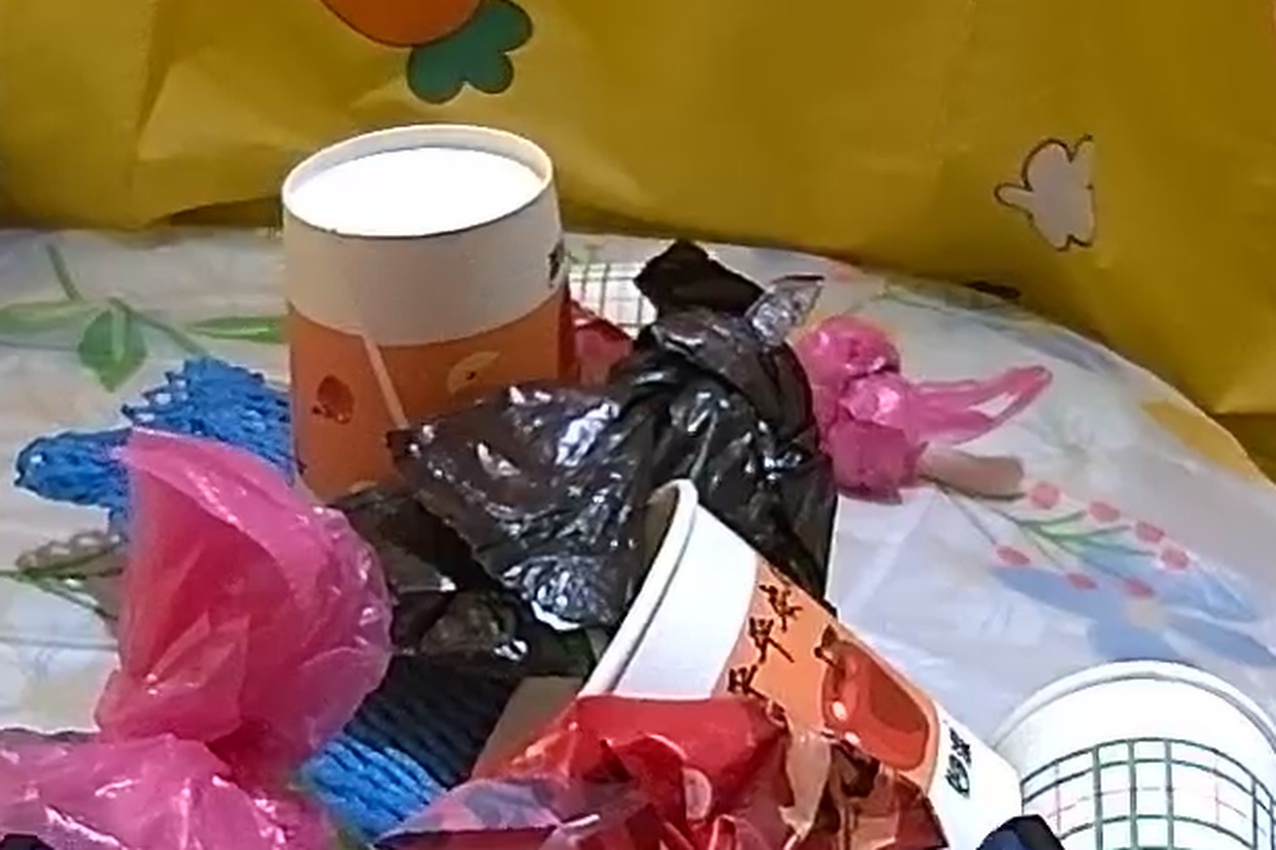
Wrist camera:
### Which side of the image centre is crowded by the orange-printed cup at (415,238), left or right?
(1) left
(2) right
(1)

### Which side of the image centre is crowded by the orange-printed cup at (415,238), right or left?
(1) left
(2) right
(1)

